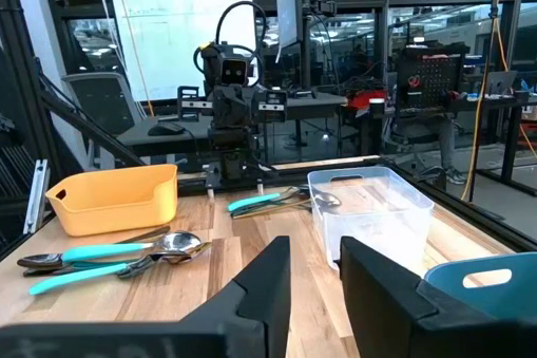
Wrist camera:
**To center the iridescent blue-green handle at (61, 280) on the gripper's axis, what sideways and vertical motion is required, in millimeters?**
It's 292 mm left and 198 mm down.

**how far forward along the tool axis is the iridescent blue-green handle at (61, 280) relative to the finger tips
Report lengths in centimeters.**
25.9 cm forward.

